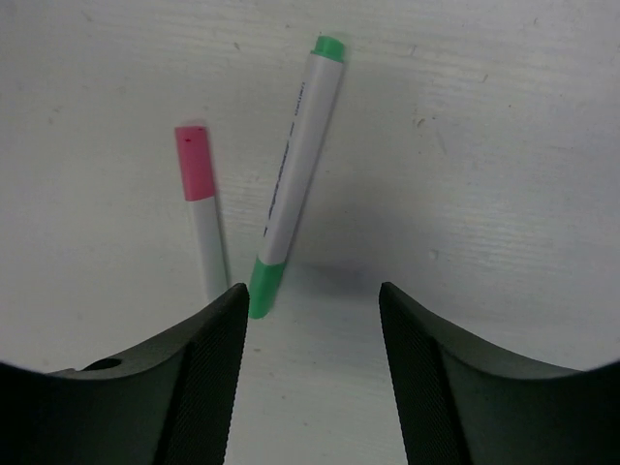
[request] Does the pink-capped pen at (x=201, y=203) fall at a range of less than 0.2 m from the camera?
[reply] Yes
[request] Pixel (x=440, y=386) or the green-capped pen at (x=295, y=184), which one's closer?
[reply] Pixel (x=440, y=386)
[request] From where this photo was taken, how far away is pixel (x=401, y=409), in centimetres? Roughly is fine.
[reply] ~11 cm
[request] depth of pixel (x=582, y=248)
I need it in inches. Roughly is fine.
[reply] ~6 in
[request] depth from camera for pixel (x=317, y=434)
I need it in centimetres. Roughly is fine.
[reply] ~21 cm
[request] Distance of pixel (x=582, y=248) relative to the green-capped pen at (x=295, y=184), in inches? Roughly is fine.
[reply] ~5 in
